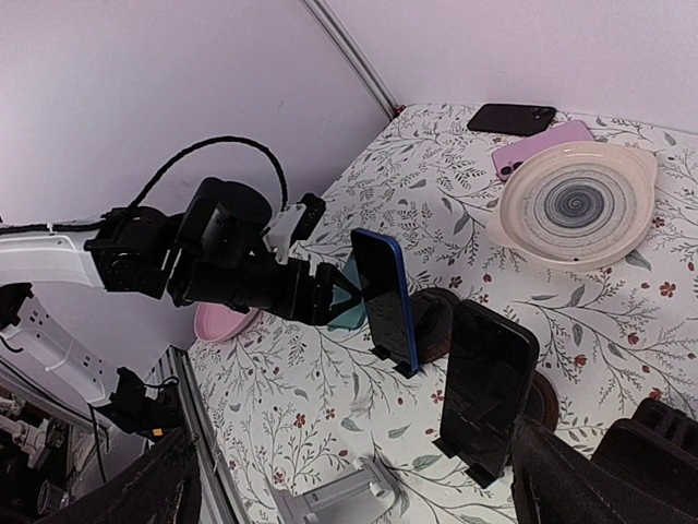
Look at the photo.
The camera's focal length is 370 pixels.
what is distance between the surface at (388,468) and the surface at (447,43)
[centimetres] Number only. 61.2
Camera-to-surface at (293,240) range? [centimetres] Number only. 40.6
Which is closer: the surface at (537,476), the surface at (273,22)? surface at (537,476)
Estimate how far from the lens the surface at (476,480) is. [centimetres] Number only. 25.4
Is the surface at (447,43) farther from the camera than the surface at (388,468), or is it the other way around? surface at (447,43)
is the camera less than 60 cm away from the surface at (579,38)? Yep.
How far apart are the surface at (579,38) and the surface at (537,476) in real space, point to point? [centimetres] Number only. 49.1
